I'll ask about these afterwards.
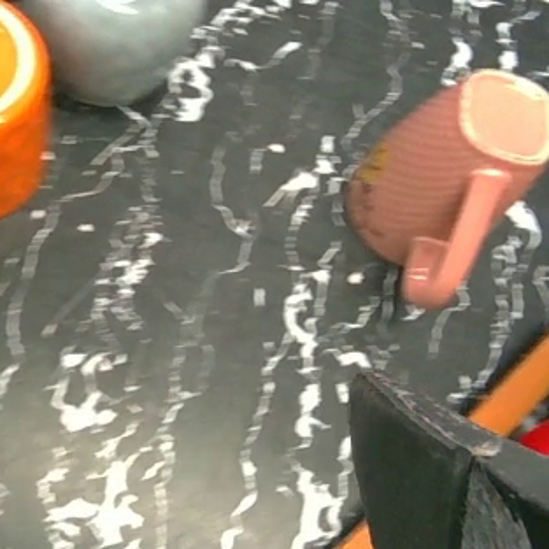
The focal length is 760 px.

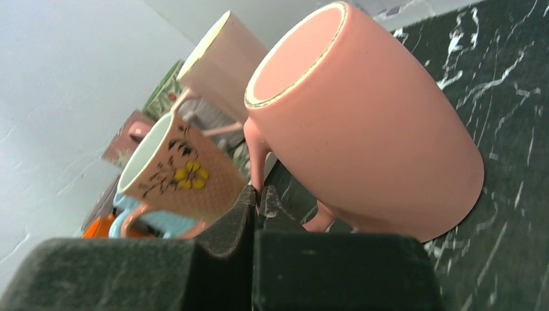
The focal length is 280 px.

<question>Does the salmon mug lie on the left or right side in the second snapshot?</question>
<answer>Right.</answer>
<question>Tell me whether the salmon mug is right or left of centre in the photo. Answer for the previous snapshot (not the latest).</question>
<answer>Right.</answer>
